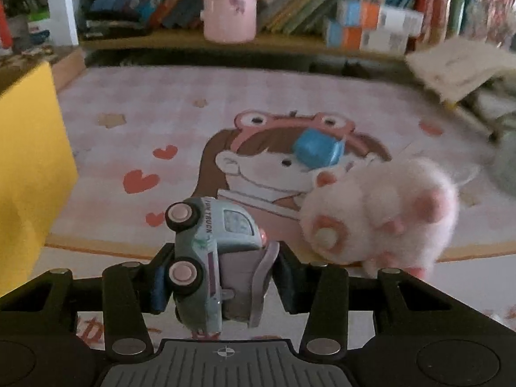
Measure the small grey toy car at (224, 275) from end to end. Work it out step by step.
Actual size ≈ 4.9 cm
Edge pixels: (221, 200), (226, 318)
Size in pixels = √((226 − 221)² + (318 − 200)²) = 118 px
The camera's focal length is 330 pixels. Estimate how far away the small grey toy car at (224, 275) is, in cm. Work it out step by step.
Depth = focal length × actual size ÷ size in pixels = 330 × 4.9 ÷ 118 = 13.7 cm
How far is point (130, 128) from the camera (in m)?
0.362
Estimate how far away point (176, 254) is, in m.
0.122
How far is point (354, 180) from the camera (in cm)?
20.4
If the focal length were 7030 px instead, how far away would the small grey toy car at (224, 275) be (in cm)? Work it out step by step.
Depth = focal length × actual size ÷ size in pixels = 7030 × 4.9 ÷ 118 = 291.9 cm
